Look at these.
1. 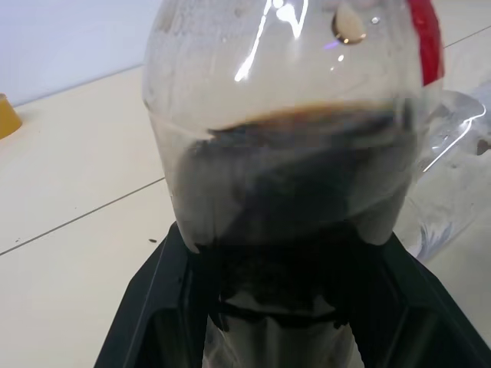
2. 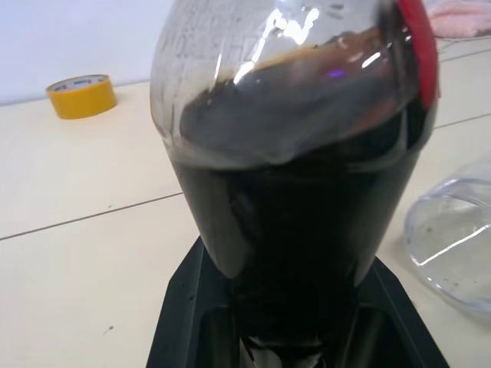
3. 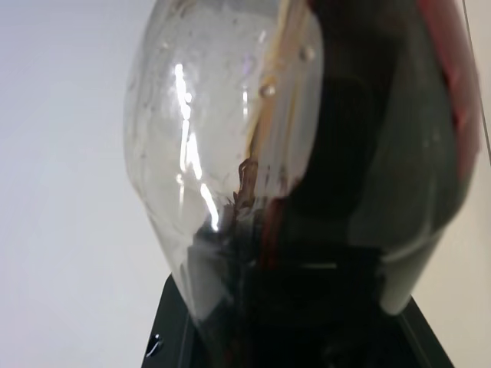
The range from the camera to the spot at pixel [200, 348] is 0.061 meters.
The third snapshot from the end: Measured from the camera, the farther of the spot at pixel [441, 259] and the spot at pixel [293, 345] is the spot at pixel [441, 259].
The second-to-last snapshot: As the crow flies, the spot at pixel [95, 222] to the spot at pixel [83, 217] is 0.015 meters.
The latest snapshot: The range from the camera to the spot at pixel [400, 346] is 0.067 meters.
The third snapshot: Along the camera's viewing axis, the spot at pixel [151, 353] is 0.064 meters out.
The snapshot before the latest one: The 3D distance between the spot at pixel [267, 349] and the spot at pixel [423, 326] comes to 0.033 meters.
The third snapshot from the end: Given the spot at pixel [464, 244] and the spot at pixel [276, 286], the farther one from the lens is the spot at pixel [464, 244].
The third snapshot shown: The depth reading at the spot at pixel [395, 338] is 0.067 meters.
